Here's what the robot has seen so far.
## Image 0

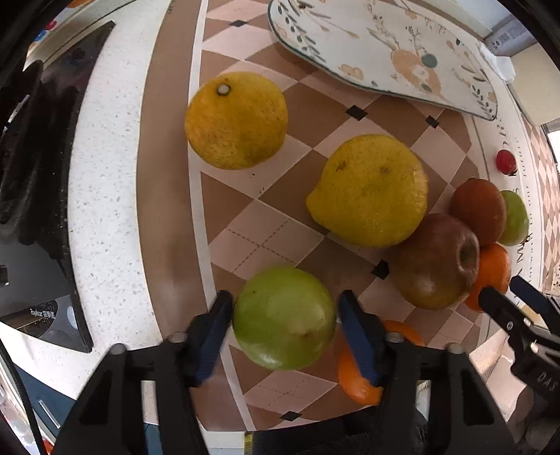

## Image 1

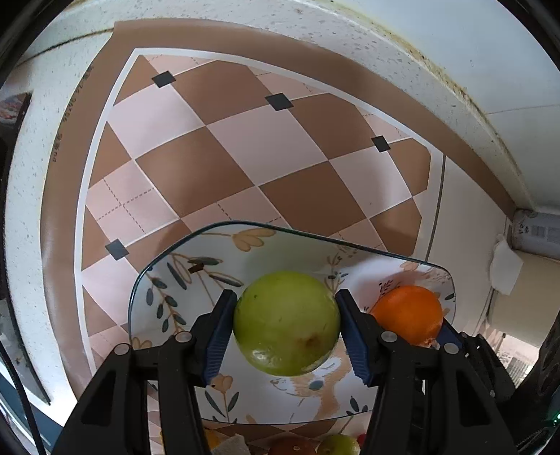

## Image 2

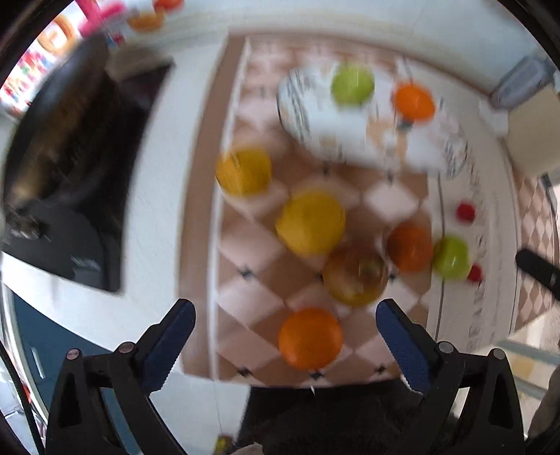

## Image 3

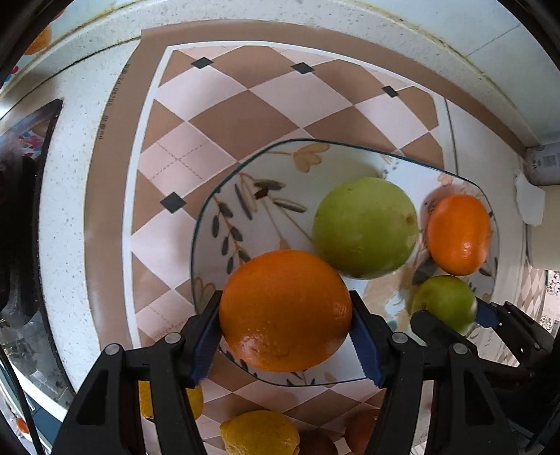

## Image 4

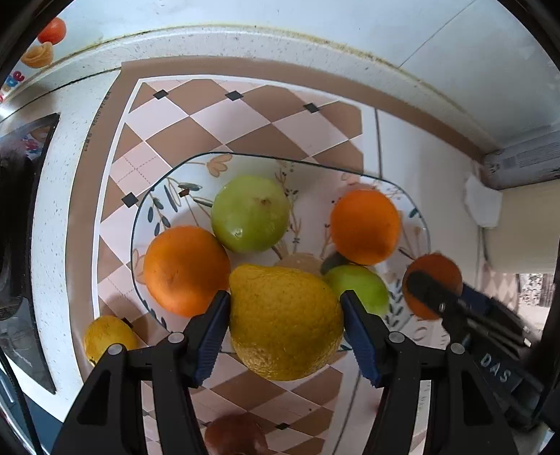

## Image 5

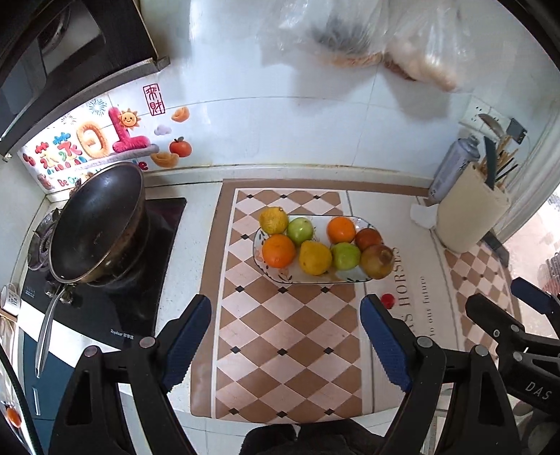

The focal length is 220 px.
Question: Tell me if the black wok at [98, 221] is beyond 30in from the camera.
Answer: No

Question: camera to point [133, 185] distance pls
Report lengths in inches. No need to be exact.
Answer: I'd say 16in.

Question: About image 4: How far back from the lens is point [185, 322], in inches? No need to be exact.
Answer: The depth is 6in.

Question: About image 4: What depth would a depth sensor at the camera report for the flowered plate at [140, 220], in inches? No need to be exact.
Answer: It's roughly 6in from the lens.

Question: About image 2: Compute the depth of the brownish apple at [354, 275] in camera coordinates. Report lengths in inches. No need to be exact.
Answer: I'd say 7in.

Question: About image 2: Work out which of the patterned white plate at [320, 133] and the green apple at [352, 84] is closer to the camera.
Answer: The green apple is closer to the camera.

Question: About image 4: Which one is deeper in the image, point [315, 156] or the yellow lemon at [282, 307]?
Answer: I'd go with point [315, 156].

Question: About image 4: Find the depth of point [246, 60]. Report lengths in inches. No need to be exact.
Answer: Close to 8in.

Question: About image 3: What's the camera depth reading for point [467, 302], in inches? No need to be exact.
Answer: It's 4in away.

